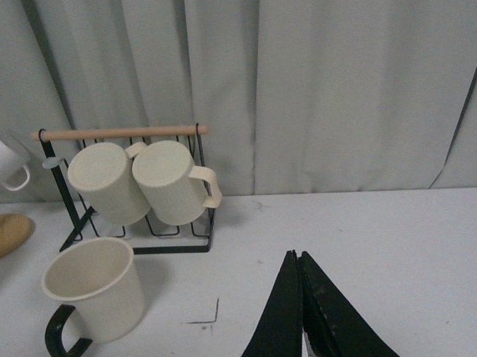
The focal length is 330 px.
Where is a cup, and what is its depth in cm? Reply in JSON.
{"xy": [92, 279], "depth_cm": 41.4}
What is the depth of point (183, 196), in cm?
42.6
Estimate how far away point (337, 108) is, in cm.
51.6
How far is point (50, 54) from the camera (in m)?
0.468
